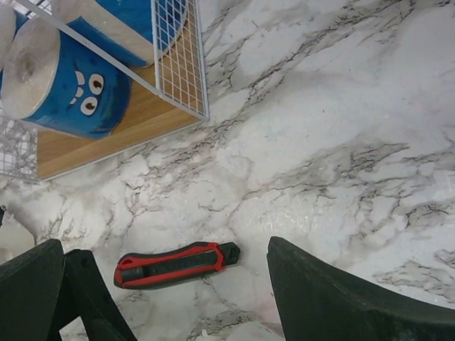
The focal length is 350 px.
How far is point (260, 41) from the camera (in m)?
0.34
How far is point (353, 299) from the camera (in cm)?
8.0
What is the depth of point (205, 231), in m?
0.35
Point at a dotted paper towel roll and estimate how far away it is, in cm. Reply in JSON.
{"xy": [110, 16], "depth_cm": 32.2}
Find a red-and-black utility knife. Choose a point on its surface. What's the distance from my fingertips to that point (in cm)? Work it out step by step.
Where the fingertips would meet: at (164, 247), depth ≈ 14.9 cm
Red-and-black utility knife: at (200, 259), depth ≈ 33.1 cm
Ahead = object depth - fingertip depth = 33.1 - 14.9 = 18.2 cm
Right of the fingertips ≈ 2.7 cm
Down from the fingertips ≈ 3.5 cm
Straight-line distance = sqrt(ahead^2 + right^2 + down^2) = sqrt(18.2^2 + 2.7^2 + 3.5^2) = 18.7 cm
